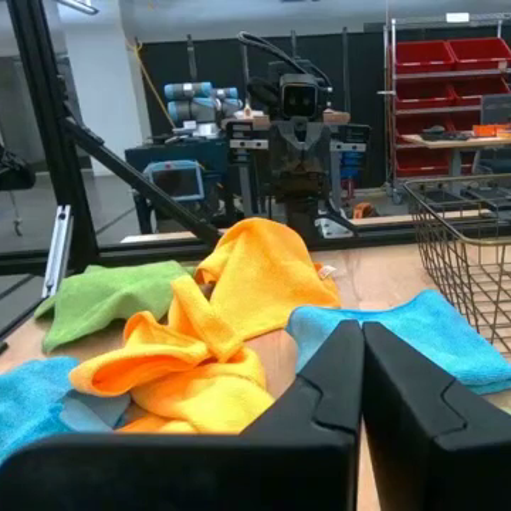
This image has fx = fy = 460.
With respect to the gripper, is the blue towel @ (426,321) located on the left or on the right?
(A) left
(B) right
B

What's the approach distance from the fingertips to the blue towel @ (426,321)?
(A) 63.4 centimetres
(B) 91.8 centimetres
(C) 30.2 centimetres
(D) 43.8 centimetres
C

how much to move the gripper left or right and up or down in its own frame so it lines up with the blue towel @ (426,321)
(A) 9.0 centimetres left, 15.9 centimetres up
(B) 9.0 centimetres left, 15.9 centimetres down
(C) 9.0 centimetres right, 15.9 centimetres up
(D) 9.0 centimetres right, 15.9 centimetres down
D

